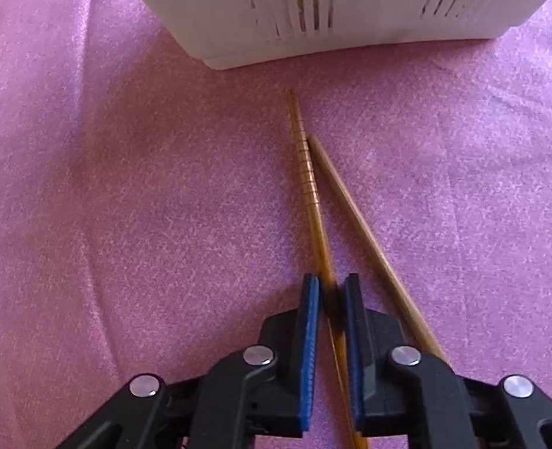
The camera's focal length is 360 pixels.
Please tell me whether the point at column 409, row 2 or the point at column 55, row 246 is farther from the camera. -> point at column 55, row 246
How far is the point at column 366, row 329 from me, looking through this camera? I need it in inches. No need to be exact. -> 4
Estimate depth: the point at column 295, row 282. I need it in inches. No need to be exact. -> 5
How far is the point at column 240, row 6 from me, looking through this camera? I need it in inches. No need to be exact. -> 3
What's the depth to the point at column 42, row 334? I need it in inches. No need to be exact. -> 6
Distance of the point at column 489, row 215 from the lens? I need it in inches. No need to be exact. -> 5
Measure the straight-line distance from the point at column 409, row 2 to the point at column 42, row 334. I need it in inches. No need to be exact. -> 8
